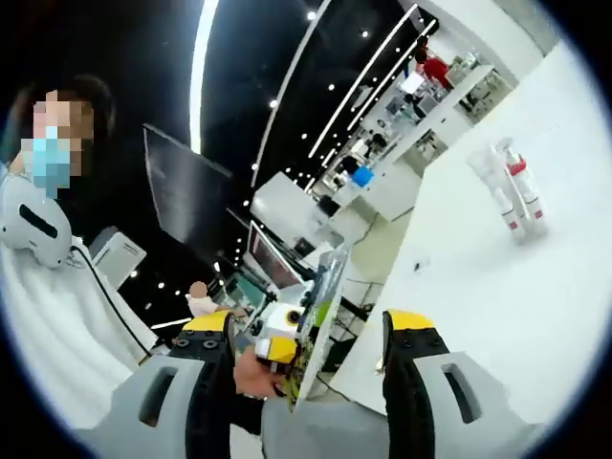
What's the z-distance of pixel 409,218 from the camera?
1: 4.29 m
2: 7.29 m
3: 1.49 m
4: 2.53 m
4: 2.53 m
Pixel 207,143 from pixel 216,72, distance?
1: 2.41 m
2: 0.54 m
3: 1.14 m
3: 1.14 m
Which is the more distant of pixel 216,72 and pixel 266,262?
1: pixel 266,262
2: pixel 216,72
2: pixel 216,72
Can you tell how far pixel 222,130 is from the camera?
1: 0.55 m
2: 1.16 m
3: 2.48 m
3: 2.48 m
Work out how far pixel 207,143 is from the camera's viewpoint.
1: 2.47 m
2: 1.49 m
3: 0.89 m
1: 2.47 m
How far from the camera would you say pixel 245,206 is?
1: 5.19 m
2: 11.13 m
1: 5.19 m
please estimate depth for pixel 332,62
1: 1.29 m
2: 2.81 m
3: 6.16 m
2: 2.81 m
